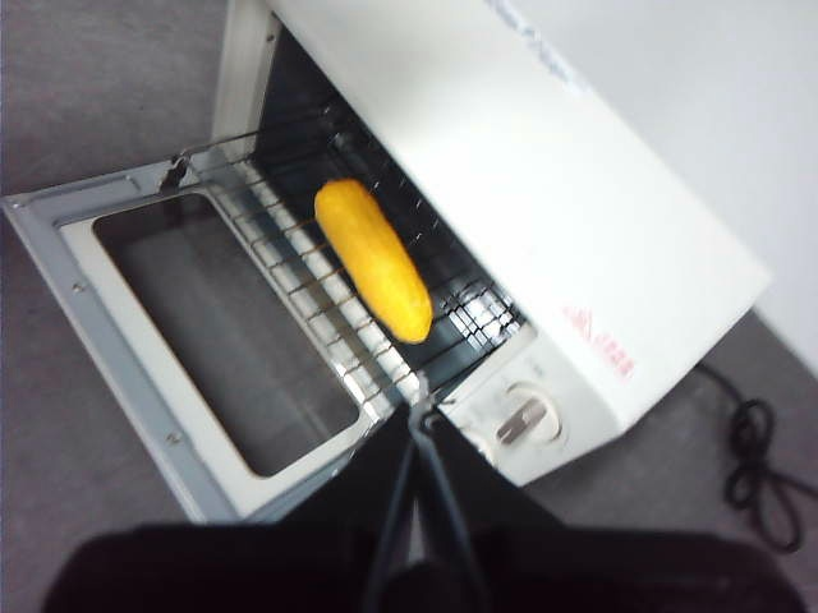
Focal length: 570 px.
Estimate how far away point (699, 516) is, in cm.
53.2
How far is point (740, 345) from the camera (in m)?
0.685
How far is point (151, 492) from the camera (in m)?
0.376
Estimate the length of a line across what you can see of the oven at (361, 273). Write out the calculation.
True size ≈ 39.7 cm
Endpoints: (153, 454), (583, 82)
Size in pixels = √((583 − 153)² + (454 − 82)²) = 569 px
